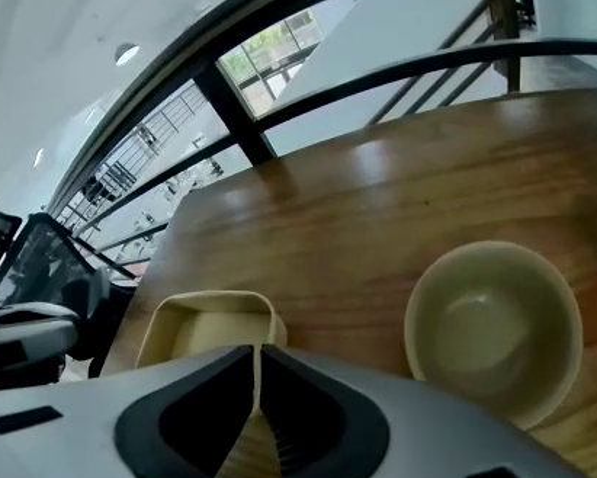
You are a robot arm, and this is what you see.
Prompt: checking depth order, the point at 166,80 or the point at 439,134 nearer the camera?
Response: point at 439,134

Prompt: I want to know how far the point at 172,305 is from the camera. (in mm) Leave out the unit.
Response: 238

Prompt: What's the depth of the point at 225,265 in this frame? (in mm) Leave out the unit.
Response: 295

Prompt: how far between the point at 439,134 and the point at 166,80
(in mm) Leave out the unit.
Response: 495

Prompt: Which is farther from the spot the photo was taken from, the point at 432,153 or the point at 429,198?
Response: point at 432,153

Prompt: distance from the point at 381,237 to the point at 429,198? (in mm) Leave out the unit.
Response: 73

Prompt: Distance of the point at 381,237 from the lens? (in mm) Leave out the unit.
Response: 230

